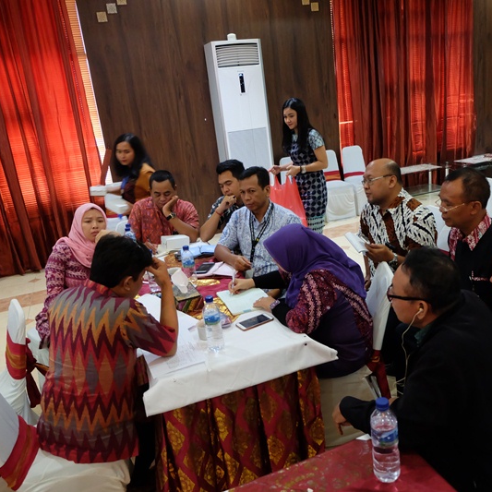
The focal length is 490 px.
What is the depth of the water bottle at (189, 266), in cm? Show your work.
Opposite edges: (186, 245), (190, 280)
Real span ~ 19.8 cm
Apparent span = sqrt((190 - 186)**2 + (280 - 245)**2) = 35 px
Distance from the camera = focal length * real span / apparent span = 490 * 19.8 / 35 = 277.2 cm
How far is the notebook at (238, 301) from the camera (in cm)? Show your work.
Opposite edges: (219, 298), (267, 295)
Real span ~ 23.3 cm
Apparent span = sqrt((267 - 219)**2 + (298 - 295)**2) = 48 px
Distance from the camera = focal length * real span / apparent span = 490 * 23.3 / 48 = 237.9 cm
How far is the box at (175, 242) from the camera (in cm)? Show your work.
Opposite edges: (158, 246), (190, 243)
Real span ~ 23.0 cm
Apparent span = sqrt((190 - 158)**2 + (246 - 243)**2) = 32 px
Distance from the camera = focal length * real span / apparent span = 490 * 23.0 / 32 = 352.2 cm
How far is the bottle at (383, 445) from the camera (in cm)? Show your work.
Opposite edges: (382, 397), (388, 483)
Real span ~ 22.5 cm
Apparent span = sqrt((388 - 382)**2 + (483 - 397)**2) = 86 px
Distance from the camera = focal length * real span / apparent span = 490 * 22.5 / 86 = 128.2 cm
